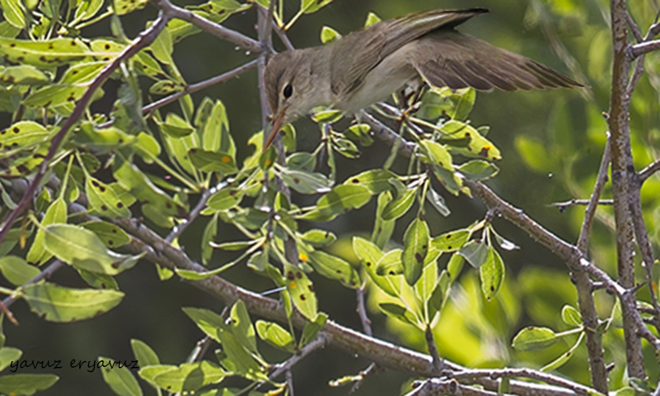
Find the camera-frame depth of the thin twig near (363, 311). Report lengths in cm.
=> 53
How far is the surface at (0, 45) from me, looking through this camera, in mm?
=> 368
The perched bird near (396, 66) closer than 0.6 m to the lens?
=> yes
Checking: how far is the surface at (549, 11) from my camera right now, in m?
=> 0.61
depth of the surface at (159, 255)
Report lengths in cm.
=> 50
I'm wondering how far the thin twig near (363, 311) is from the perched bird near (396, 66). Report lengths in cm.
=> 11
